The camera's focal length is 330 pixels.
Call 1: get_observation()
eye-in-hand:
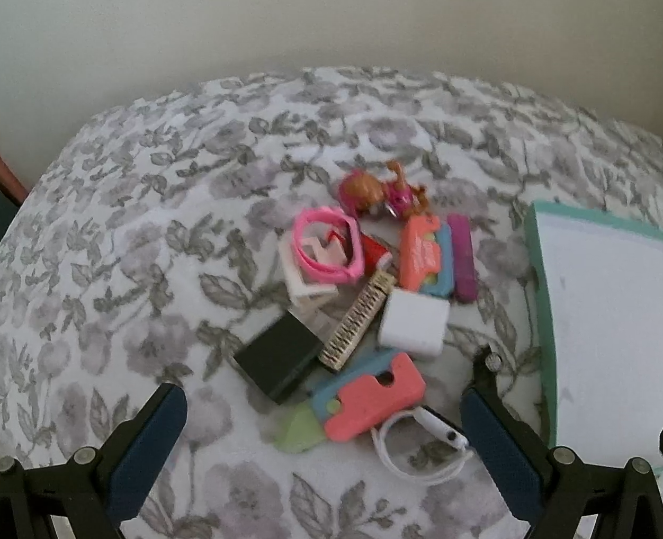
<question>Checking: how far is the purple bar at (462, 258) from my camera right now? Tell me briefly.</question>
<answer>Its depth is about 244mm.</answer>
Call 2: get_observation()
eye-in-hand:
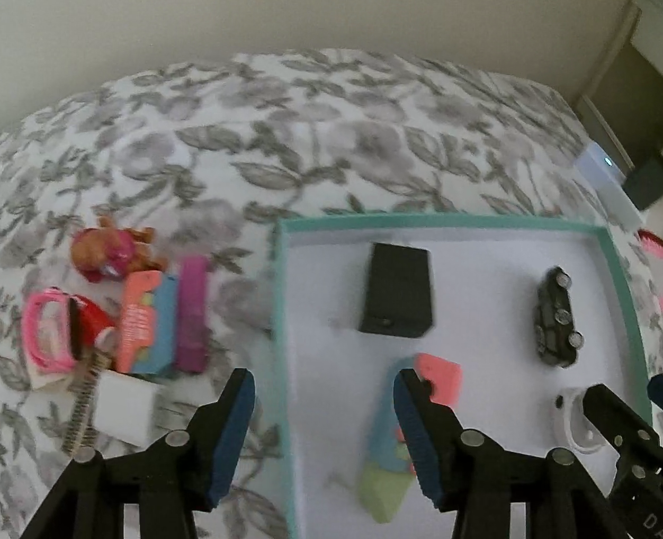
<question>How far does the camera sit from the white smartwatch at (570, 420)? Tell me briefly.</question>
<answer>It's roughly 160mm from the lens.</answer>
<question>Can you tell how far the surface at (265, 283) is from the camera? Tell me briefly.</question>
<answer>Approximately 216mm.</answer>
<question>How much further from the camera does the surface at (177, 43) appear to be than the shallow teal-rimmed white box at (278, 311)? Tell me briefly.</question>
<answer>The gap is 162mm.</answer>
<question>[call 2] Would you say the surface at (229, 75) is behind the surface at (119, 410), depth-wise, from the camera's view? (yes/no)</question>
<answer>yes</answer>
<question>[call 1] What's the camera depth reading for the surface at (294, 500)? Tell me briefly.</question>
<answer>It's about 175mm away.</answer>
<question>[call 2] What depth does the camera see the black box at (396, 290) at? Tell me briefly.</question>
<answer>The depth is 185mm.</answer>
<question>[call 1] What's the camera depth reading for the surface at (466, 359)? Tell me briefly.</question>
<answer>About 213mm from the camera.</answer>
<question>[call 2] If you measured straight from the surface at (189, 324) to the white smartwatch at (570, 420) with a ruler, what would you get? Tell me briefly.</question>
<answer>Straight line: 265mm.</answer>
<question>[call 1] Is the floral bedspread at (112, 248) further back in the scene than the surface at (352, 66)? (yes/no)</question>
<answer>no</answer>
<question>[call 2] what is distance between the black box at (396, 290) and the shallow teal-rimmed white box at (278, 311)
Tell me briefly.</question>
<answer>About 68mm apart.</answer>
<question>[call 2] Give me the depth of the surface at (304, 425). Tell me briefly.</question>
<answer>The depth is 176mm.</answer>
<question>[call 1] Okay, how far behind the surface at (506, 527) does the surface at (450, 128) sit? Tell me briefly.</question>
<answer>Around 178mm deeper.</answer>
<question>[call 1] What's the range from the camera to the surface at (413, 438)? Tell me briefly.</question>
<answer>Its depth is about 189mm.</answer>
